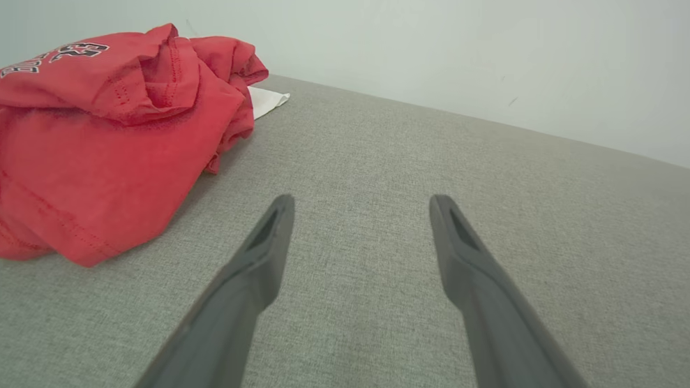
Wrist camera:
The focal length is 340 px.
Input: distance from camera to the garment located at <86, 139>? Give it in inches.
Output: 8.6 inches
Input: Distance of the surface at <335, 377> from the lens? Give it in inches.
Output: 7.3 inches
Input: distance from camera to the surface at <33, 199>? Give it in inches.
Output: 7.8 inches
